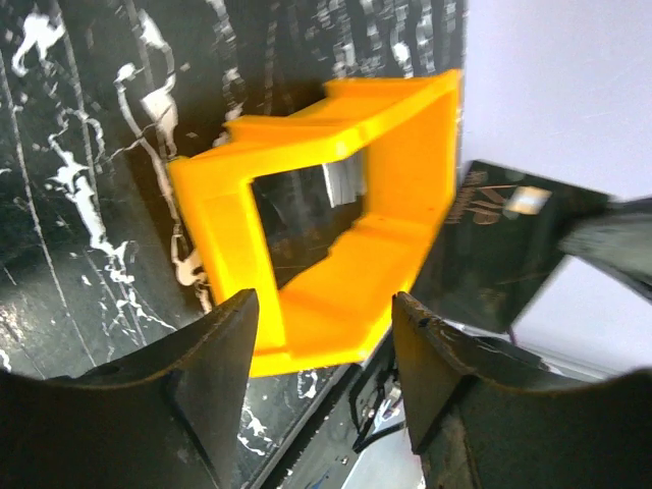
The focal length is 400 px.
Input: How long would a straight line from the spot at column 369, row 235 to the spot at column 145, row 440 be, in metres? Format: JSON
Output: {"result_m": 0.242}
Input: How long would a straight line from the spot at column 444, row 69 to the spot at column 621, row 277 be, in metres? Format: JSON
Output: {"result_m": 0.349}
Input: How long would a straight line from the spot at column 554, row 134 to the spot at column 555, row 54 be, in metres? Format: JSON
Output: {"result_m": 0.103}
Input: How far is the spot at column 145, row 440 from where the picture was taken, in metres? Format: JSON
Output: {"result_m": 0.060}
Input: Give me the range from the camera to the spot at column 444, row 69. (Unit: metres) Format: JSON
Output: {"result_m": 0.431}
